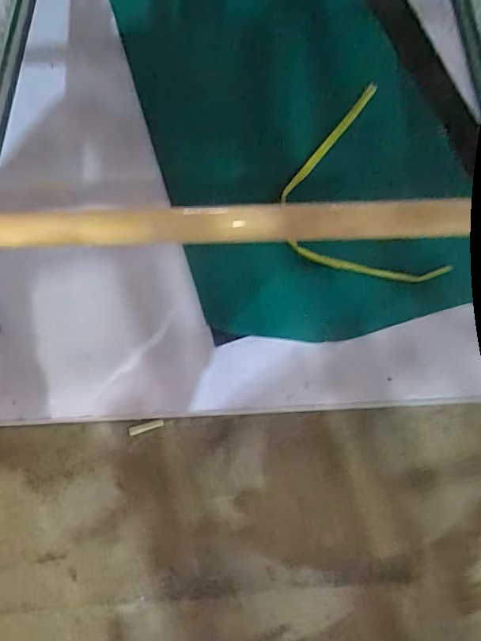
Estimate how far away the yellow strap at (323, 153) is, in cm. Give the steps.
Edges: (368, 84), (446, 273)
True span ≈ 27.3 cm
Span in pixels = √((446 − 368)² + (273 − 84)²) = 204 px
Focal length ≈ 500 px
Distance = focal length × true span ÷ span in pixels = 500 × 27.3 ÷ 204 = 66.9 cm
